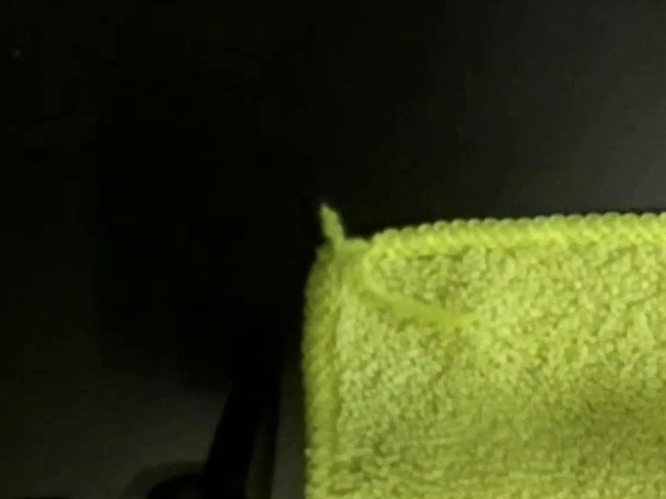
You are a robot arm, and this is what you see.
What is the distance between the camera and the spot at (532, 65)? Answer: 151 mm.
What is the distance between the camera and the spot at (542, 400)? Answer: 162 mm.
What is the distance between the camera and the spot at (651, 96)? Answer: 153 mm.
What is the distance between the camera and the spot at (366, 408)? Answer: 161 mm.
